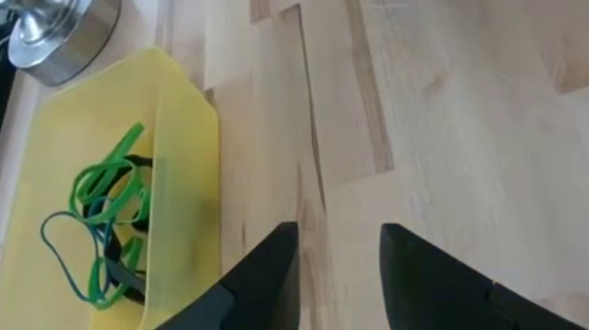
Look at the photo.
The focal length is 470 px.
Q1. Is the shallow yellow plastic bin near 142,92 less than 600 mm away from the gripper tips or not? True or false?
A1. true

